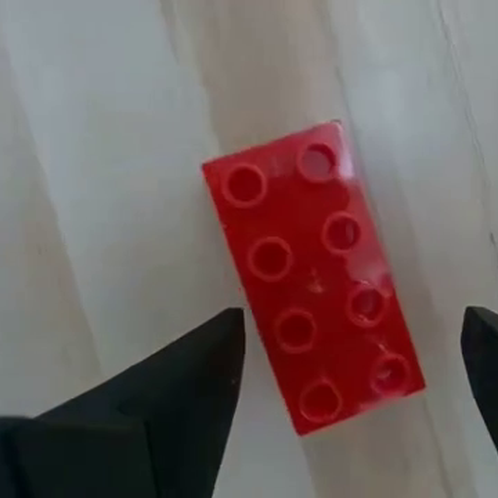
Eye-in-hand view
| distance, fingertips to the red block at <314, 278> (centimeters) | 2.7 |
